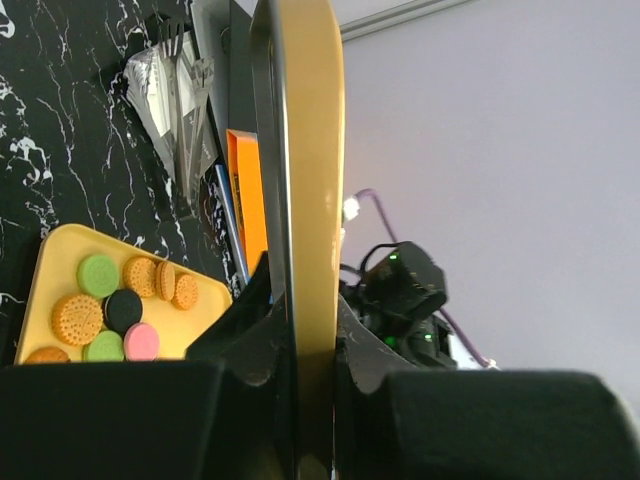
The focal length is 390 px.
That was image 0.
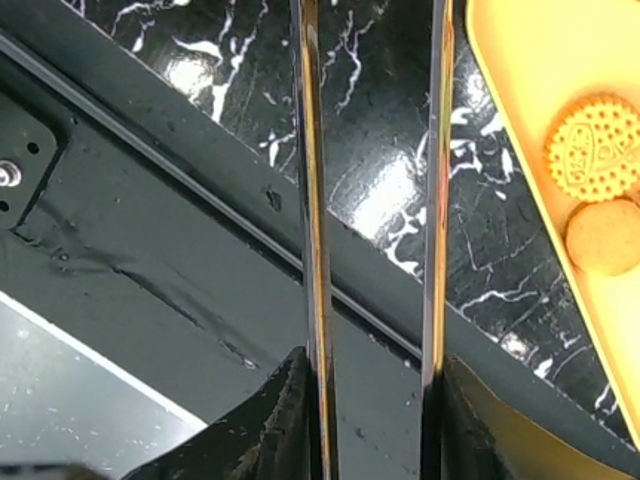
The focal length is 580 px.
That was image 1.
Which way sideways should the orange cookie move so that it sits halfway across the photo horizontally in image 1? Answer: Left
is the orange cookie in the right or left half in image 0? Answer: Left
